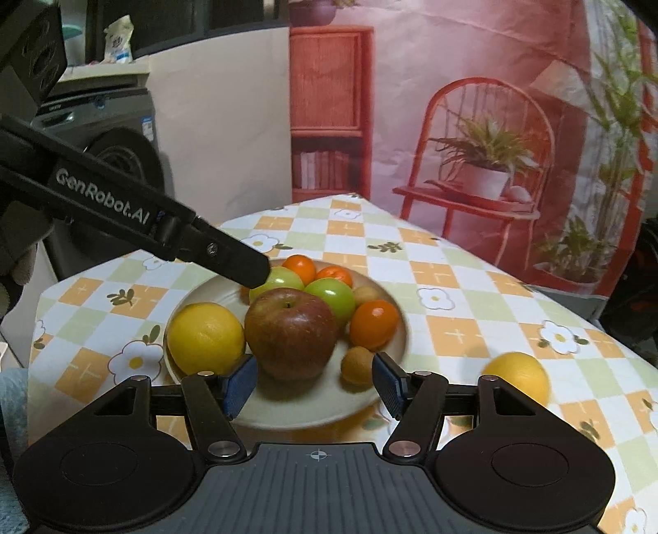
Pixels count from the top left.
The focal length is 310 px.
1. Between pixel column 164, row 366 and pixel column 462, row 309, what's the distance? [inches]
My estimate is 11.4 inches.
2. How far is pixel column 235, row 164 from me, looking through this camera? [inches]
Roughly 42.9 inches from the viewpoint.
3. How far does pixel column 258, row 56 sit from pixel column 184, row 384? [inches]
It's about 44.9 inches.
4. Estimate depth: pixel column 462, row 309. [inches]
About 11.6 inches from the camera.
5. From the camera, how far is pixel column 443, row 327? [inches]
10.7 inches or so.
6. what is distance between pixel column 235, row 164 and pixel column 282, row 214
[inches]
Around 29.0 inches.
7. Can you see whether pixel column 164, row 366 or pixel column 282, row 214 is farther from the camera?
Pixel column 282, row 214 is the farther one.
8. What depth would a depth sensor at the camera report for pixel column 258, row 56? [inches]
Depth: 33.1 inches.
